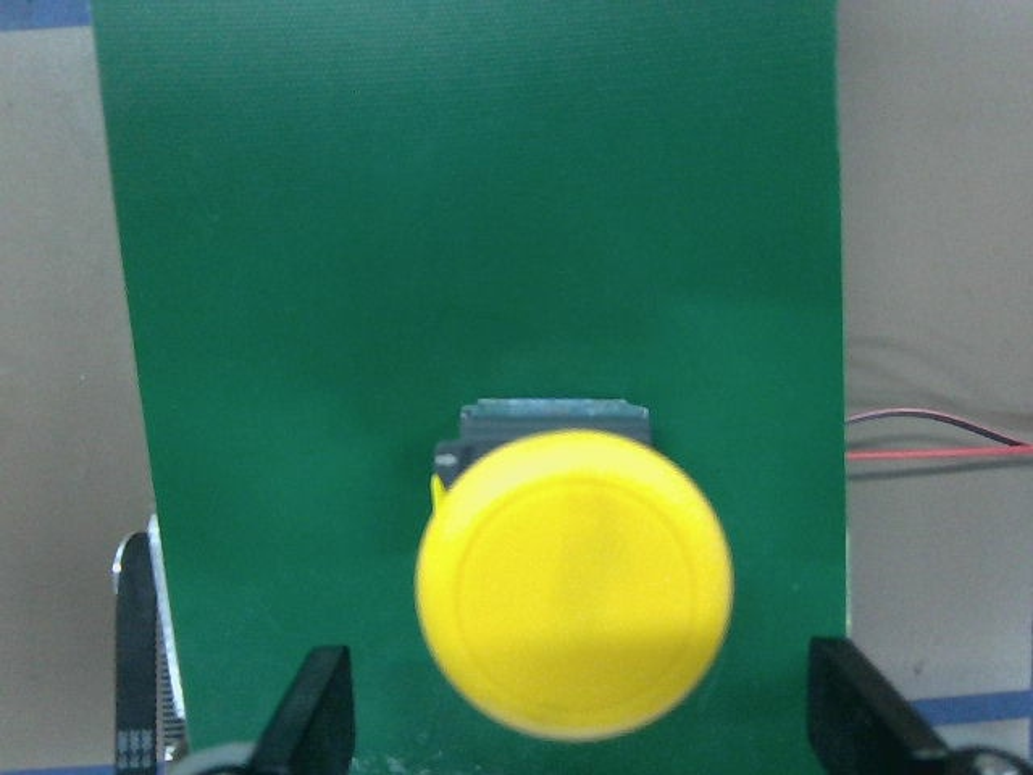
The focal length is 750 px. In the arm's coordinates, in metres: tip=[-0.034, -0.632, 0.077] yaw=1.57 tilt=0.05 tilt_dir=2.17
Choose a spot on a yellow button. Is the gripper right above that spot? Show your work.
Yellow button: at (573, 583)
Spot straight below the gripper: (575, 657)
Error right in the picture ~ -0.003 m
Error up in the picture ~ 0.024 m
Picture right, in the arm's axes = (cos(yaw), sin(yaw)) = (cos(1.57), sin(1.57)) = (0.001, 1.000)
Picture up, in the arm's axes = (-sin(yaw), cos(yaw)) = (-1.000, 0.001)
Move = error right * picture right + error up * picture up = -0.003 * (0.001, 1.000) + 0.024 * (-1.000, 0.001) = (-0.024, -0.003) m
New position = tip + move = (-0.034, -0.632) + (-0.024, -0.003) = (-0.058, -0.635) m
Length of the move = sqrt((-0.024)**2 + (-0.003)**2) = 0.024 m
Lined up (within 0.02 m)? 0.024 >= 0.02, so no
